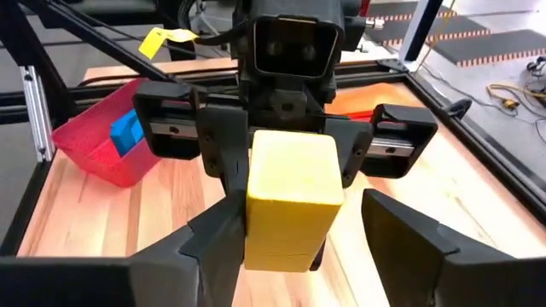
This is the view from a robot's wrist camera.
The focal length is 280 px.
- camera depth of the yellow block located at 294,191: 3.4 inches
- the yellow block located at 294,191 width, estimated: 1.2 inches
